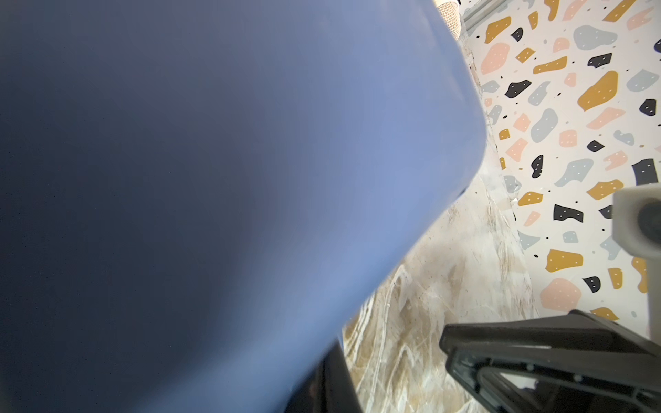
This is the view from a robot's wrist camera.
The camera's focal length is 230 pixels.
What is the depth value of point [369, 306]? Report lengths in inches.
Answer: 5.5 inches
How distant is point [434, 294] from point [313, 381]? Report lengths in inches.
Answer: 6.1 inches
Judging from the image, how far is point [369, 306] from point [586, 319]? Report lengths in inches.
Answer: 4.8 inches
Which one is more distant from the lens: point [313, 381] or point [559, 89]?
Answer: Point [559, 89]
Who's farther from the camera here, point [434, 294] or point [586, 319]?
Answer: Point [434, 294]
